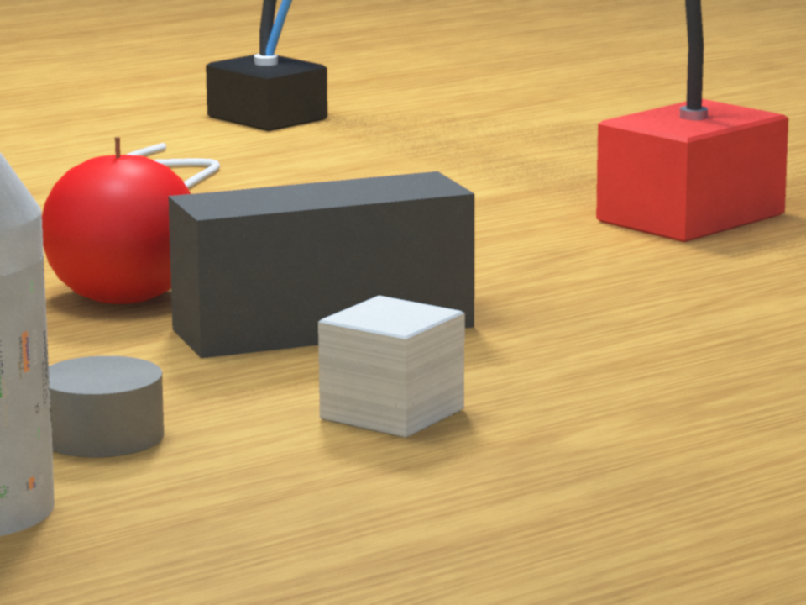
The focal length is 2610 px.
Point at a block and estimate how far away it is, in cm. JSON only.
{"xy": [315, 256], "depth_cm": 120.6}
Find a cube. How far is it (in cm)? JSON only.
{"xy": [391, 365], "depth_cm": 108.7}
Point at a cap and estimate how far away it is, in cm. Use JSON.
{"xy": [105, 406], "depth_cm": 106.6}
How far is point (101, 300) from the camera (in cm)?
127.2
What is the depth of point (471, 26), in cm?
199.5
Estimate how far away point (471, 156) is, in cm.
158.2
